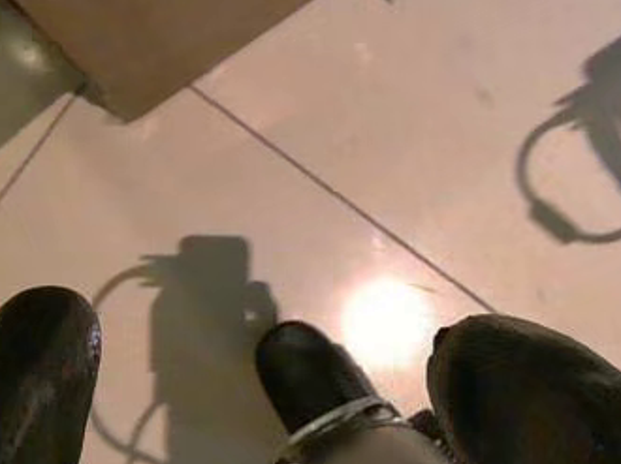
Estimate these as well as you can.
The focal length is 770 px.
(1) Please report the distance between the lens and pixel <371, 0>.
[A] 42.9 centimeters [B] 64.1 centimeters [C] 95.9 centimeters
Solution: [B]
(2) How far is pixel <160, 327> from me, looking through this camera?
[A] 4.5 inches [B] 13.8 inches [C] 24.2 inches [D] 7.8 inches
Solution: [C]
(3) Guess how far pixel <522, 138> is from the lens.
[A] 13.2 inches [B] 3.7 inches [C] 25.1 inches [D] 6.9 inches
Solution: [C]
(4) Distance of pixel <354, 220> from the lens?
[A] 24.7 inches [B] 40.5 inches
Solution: [A]
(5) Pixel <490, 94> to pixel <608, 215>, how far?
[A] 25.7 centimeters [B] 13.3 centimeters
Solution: [B]
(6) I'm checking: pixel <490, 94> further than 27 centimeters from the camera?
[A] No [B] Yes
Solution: [B]
